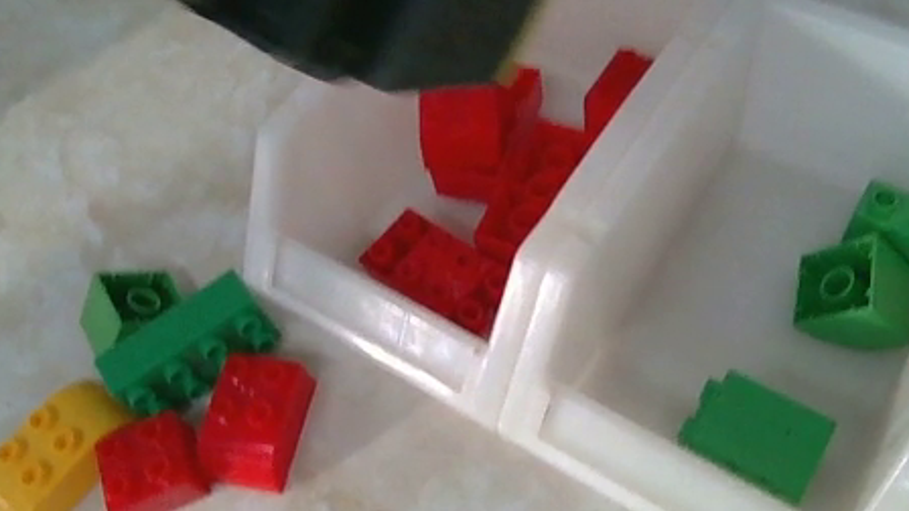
> Suppose a tracker confused the two and placed the yellow studded lego @ (39, 473) at the green lego @ (747, 428)'s location. In the image, is its error toward the left or right?
right
> Suppose a caption reads 'the yellow studded lego @ (39, 473) appears on the right side of the green lego @ (747, 428)'. Is the caption in error?
yes
